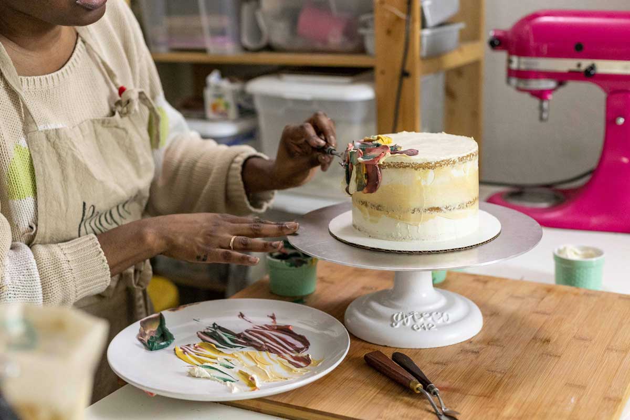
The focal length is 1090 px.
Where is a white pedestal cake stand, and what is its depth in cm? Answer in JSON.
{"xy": [415, 280], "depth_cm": 137.5}
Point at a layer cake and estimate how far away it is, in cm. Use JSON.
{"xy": [413, 186], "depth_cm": 130.8}
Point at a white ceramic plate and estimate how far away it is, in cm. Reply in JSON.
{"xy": [226, 316], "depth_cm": 140.1}
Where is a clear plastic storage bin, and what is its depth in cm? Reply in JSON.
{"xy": [338, 106], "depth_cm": 202.3}
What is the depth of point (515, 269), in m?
1.65
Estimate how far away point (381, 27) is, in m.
1.87
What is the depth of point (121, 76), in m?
1.59
